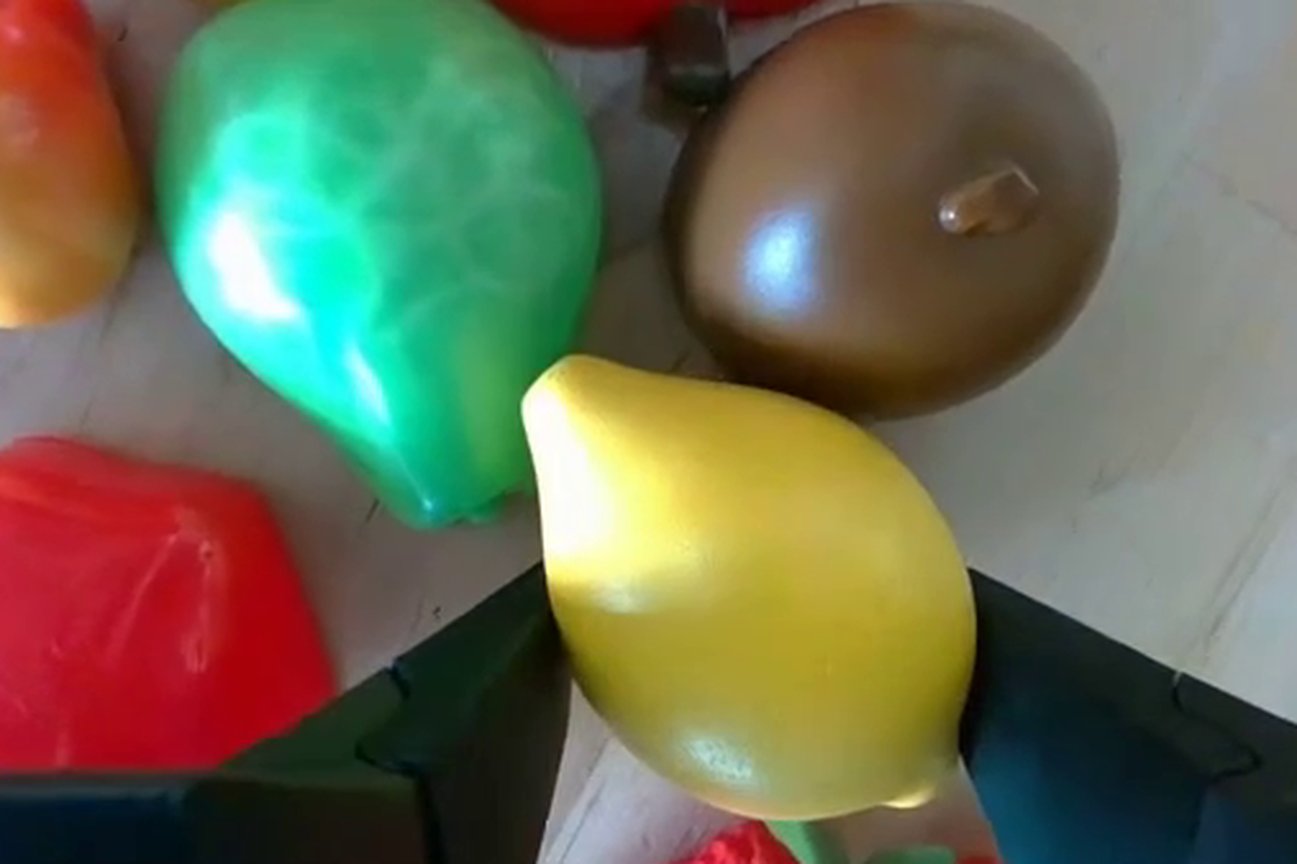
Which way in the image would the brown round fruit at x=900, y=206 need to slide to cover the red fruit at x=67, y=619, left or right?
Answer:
Left.
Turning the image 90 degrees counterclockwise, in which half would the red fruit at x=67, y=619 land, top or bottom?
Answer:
Bottom.
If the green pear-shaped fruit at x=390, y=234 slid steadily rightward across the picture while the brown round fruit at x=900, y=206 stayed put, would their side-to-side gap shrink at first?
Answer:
Yes.
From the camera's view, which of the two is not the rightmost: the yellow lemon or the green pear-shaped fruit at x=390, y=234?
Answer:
The green pear-shaped fruit.
